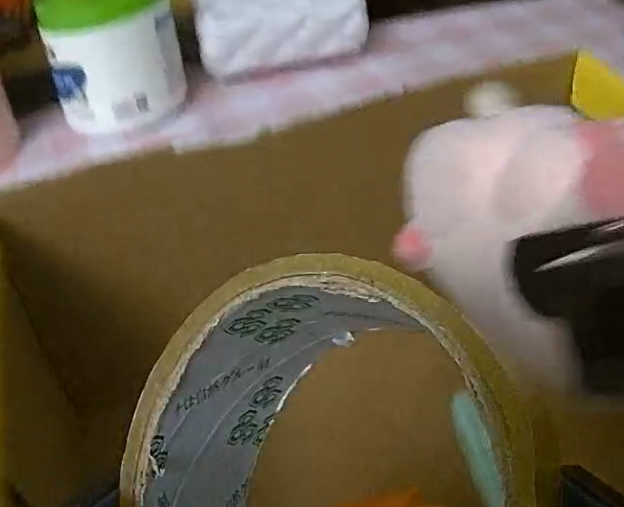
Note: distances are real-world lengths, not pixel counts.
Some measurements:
1. Could you work out the distance between the spot at pixel x=2, y=268 and the spot at pixel x=353, y=221?
About 13.2 centimeters
2. Tell me which of the spot at pixel x=76, y=192 and the spot at pixel x=169, y=127 is more distant from the lens.
The spot at pixel x=169, y=127
3. Estimate the distance from the camera to the spot at pixel x=2, y=268.
About 22.8 centimeters
4. Find the distance between the spot at pixel x=145, y=218 and the camera.
About 24.9 centimeters
5. which one is more distant the spot at pixel x=456, y=436 or the spot at pixel x=104, y=79
The spot at pixel x=104, y=79
6. Find the depth of the spot at pixel x=353, y=221.
About 27.9 centimeters
7. Tell me how far it is between the spot at pixel x=76, y=192 and the spot at pixel x=169, y=127.
About 25.2 centimeters
